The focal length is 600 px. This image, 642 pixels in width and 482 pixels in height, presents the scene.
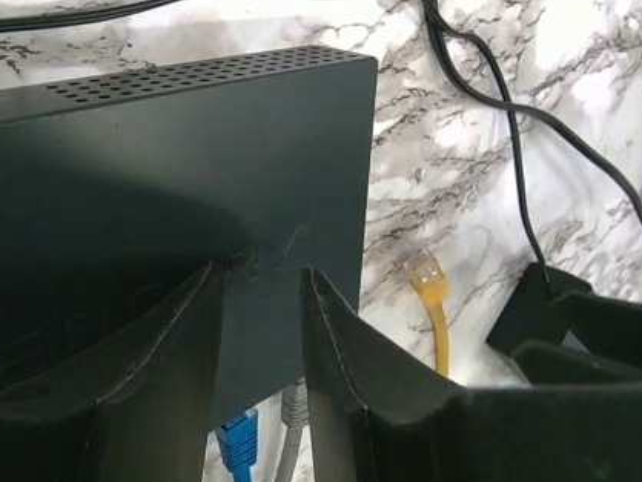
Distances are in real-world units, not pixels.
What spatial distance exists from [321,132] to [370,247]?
89mm

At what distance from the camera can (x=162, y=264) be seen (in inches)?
5.45

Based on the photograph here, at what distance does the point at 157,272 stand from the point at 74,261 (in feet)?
0.069

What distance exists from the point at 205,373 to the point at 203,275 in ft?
0.070

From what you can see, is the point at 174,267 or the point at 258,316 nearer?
the point at 174,267

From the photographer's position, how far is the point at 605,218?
435 millimetres

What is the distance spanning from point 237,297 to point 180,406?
6.0 centimetres

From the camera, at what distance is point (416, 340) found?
297 mm

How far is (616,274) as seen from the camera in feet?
1.644

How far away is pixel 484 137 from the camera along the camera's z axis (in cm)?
27.4

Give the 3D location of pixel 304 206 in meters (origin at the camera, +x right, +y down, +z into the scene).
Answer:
(-0.005, -0.010, 0.166)

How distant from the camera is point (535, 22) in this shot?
0.887 ft

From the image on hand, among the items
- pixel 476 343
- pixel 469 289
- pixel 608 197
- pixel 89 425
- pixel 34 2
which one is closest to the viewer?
pixel 89 425

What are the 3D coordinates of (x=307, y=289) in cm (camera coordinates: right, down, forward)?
(-0.3, 1.1, 13.4)

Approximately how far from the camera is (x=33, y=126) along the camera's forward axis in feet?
0.345

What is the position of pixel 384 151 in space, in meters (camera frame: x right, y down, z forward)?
(0.023, -0.034, 0.225)

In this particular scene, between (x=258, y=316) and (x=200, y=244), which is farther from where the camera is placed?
(x=258, y=316)

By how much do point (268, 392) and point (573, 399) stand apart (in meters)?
0.154

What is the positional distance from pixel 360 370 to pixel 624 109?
36.7 centimetres

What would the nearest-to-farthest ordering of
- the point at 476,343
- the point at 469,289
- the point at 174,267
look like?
the point at 174,267 < the point at 469,289 < the point at 476,343

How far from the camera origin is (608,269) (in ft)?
1.584

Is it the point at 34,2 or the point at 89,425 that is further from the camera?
the point at 34,2

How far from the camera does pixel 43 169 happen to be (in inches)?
4.32
